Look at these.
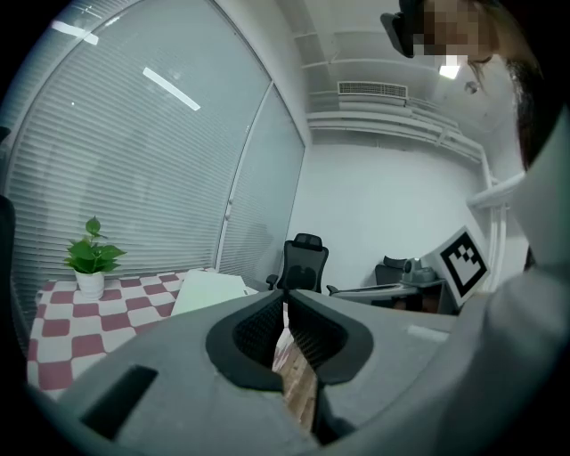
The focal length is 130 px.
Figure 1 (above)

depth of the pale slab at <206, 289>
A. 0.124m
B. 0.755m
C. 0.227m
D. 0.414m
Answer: D
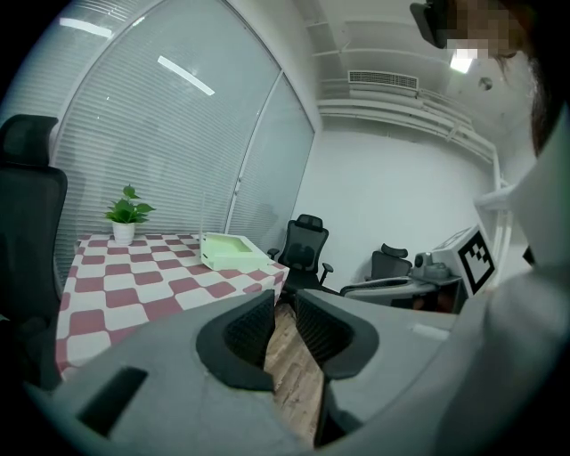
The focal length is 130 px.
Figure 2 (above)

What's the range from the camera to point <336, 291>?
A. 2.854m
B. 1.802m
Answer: B
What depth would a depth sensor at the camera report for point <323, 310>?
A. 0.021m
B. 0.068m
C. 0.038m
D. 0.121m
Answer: B
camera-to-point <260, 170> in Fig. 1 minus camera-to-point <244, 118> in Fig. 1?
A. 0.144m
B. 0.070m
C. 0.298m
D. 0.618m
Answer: C
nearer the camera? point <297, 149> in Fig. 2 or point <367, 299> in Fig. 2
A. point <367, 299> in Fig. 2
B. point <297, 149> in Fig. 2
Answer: A
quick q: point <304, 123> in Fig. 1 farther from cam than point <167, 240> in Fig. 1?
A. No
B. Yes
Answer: B
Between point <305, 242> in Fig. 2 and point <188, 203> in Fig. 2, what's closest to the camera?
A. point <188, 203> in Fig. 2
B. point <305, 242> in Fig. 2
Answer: A
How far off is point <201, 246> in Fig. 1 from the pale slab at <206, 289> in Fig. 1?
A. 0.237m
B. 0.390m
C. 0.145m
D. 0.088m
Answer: B
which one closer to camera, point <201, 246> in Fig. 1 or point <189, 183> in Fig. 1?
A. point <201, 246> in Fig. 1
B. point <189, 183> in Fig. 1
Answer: B
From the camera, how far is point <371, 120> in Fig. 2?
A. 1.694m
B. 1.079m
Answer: A
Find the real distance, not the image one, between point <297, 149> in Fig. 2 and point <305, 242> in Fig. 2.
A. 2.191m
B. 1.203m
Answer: B
